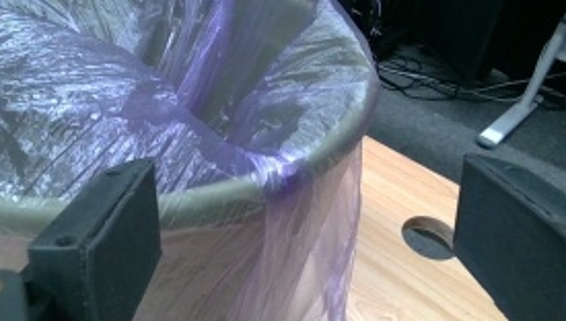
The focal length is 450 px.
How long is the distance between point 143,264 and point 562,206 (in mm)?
76

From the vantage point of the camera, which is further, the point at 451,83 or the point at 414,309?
the point at 451,83

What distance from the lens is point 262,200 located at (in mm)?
141

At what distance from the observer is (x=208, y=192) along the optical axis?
0.421 ft

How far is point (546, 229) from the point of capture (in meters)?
0.073

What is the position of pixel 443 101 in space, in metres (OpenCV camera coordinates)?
(0.655, -0.241, 1.844)

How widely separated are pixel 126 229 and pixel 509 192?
0.069 m

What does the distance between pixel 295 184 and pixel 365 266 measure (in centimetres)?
23.8

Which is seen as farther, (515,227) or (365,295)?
(365,295)

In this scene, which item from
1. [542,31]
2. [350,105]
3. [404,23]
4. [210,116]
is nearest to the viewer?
[350,105]

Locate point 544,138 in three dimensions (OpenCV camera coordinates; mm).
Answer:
(973, -81, 1690)

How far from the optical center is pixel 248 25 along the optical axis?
0.274 metres

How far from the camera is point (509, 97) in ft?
6.202

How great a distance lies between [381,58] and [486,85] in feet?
1.494

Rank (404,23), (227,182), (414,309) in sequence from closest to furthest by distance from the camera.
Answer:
1. (227,182)
2. (414,309)
3. (404,23)

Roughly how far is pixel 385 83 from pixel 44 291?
6.372 ft

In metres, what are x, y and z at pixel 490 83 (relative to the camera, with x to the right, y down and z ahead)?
(0.875, -0.326, 1.902)

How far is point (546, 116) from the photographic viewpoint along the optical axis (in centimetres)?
181.7

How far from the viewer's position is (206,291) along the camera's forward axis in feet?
0.541

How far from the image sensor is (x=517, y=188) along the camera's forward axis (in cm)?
8.3

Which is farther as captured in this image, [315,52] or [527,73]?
[527,73]

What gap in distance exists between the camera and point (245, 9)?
0.273 metres

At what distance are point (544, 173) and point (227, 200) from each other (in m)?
1.661
